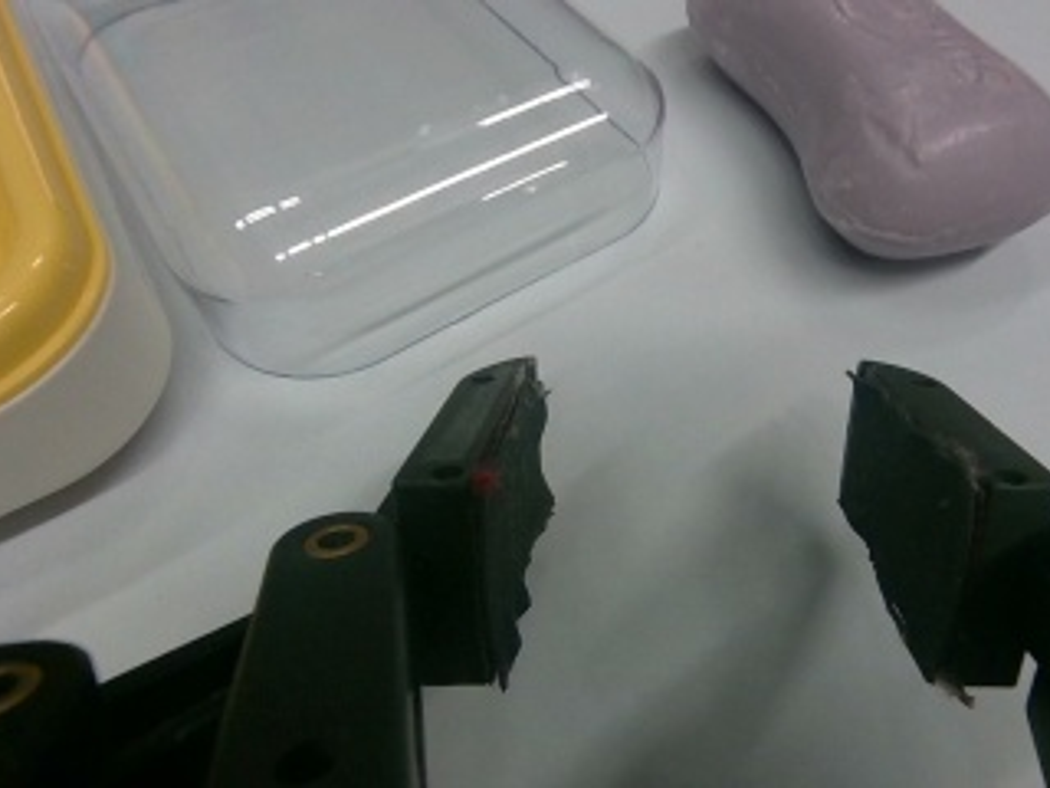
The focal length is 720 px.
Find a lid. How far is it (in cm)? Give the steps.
Location: (369, 155)
Edge pixels: (132, 188), (651, 188)
Span in pixels = 651 - 132 = 519 px
Real span: about 10.7 cm
Depth = focal length * real span / span in pixels = 720 * 10.7 / 519 = 14.8 cm
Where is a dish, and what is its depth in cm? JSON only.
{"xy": [11, 261], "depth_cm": 9.0}
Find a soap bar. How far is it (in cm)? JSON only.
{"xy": [894, 126], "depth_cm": 12.1}
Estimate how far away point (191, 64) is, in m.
0.17
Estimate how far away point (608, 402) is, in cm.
12.6
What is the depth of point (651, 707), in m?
0.10
